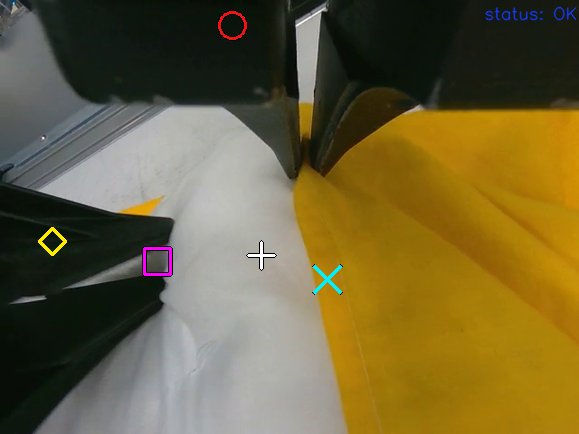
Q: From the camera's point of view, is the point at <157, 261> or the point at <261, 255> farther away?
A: the point at <157, 261>
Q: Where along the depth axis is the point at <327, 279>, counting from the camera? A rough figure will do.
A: approx. 14 centimetres
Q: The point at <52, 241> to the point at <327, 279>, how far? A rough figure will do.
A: approx. 11 centimetres
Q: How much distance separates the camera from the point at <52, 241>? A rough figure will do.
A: approx. 14 centimetres
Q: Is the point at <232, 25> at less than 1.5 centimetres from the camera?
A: no
